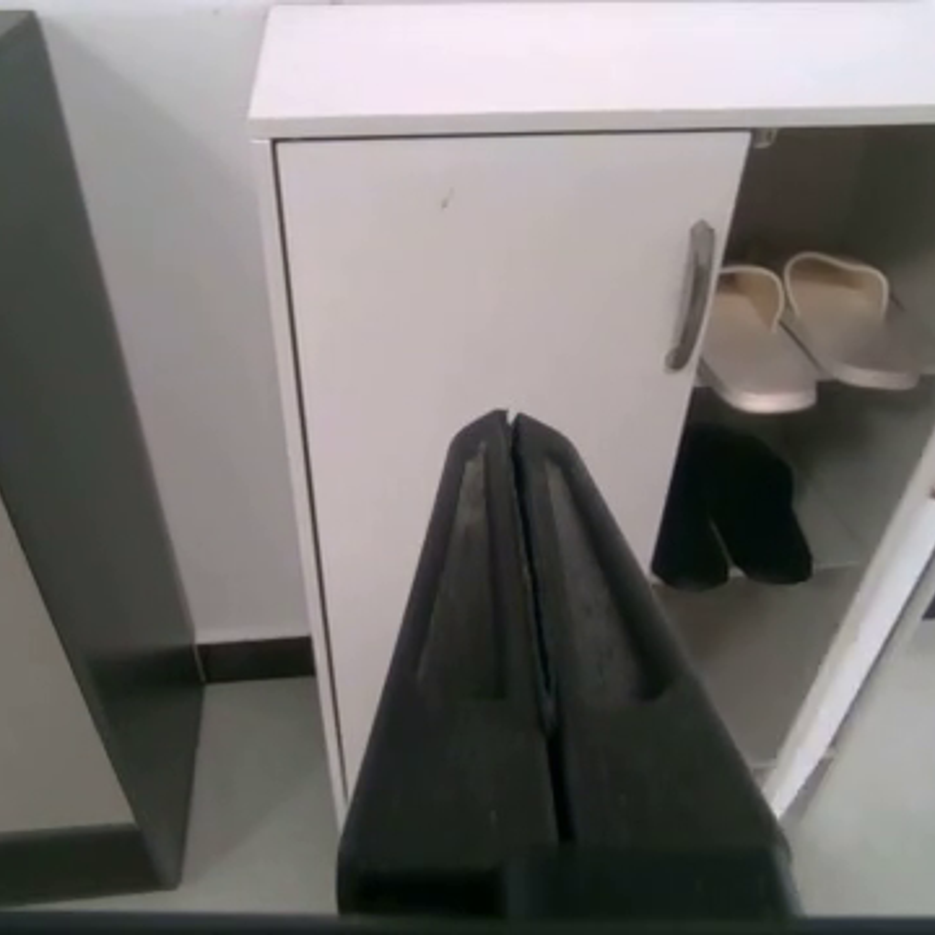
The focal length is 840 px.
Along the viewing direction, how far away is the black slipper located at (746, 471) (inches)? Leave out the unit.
33.6

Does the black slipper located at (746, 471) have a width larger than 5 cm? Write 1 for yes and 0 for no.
1

